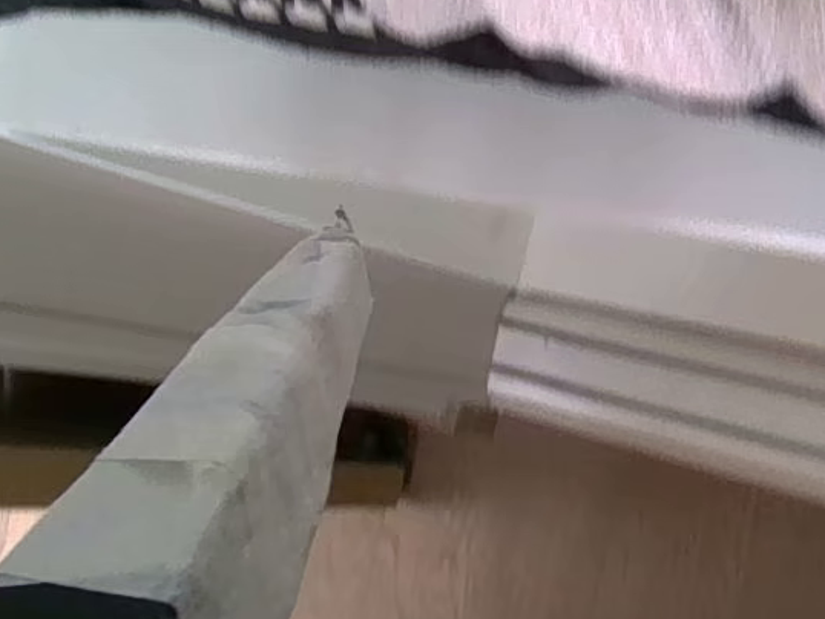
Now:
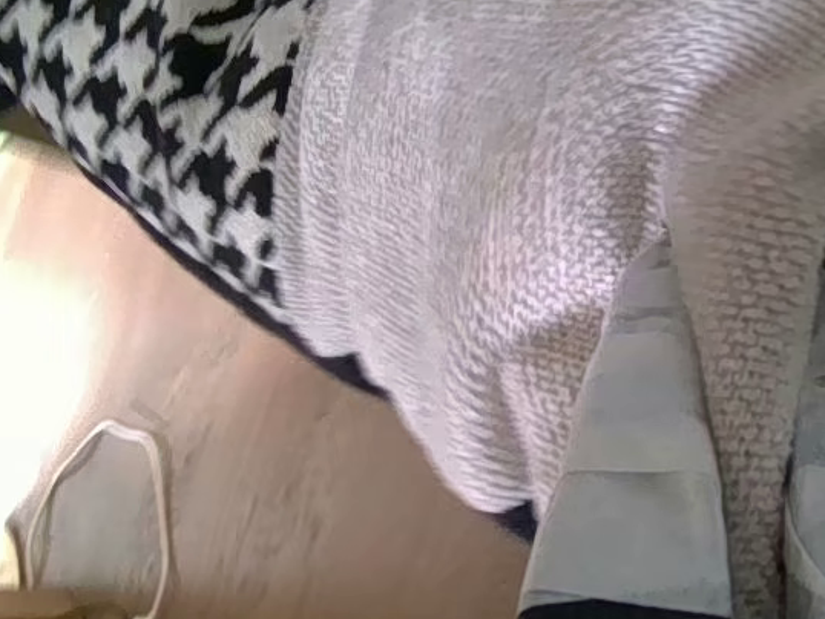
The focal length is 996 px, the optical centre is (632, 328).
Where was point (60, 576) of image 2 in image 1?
out of view
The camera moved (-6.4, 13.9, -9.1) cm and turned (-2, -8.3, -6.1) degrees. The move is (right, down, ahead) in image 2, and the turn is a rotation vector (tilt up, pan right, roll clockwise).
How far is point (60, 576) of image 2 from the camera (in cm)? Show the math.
In image 1: out of view, so can't triangulate
Depth by eye ~ 200.2 cm
